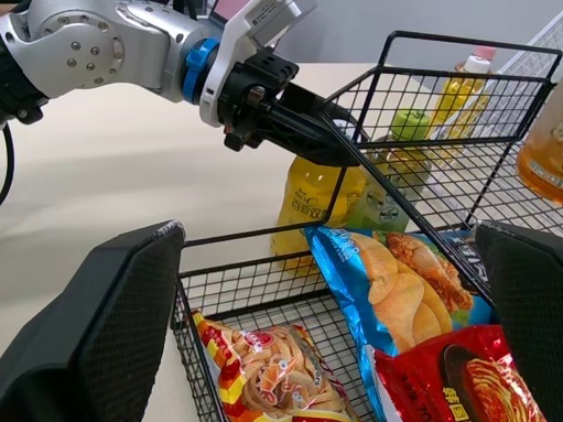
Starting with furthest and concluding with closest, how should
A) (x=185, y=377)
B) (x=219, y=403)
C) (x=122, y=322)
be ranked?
1. (x=185, y=377)
2. (x=219, y=403)
3. (x=122, y=322)

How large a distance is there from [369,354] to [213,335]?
0.322 feet

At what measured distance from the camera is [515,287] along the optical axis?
8.5 cm

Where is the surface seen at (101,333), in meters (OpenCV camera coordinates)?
(-0.026, 0.017, 0.063)

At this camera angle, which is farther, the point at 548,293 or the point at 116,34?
the point at 116,34

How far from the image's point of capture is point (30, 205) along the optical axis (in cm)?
43.0

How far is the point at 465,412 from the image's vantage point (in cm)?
22.8

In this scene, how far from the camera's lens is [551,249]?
75 millimetres

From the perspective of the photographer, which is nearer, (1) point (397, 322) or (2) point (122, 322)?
(2) point (122, 322)

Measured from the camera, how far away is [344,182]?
0.35 metres

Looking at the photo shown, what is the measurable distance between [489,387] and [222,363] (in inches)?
6.15

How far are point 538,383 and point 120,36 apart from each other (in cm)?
29.9

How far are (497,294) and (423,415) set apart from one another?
0.549 feet

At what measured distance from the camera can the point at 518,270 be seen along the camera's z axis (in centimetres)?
8.4

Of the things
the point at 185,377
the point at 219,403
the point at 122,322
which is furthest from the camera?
the point at 185,377

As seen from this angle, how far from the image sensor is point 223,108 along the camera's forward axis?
0.30 metres

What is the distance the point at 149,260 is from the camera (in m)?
0.08

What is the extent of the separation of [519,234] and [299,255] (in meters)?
0.28

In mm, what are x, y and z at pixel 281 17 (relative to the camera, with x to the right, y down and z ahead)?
(0, -125, 271)

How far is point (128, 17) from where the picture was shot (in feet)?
0.95

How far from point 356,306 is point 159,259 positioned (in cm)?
23.0

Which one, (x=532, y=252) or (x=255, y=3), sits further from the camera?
(x=255, y=3)

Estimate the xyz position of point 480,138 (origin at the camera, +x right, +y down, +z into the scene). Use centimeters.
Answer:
(18.0, -6.5, 37.7)
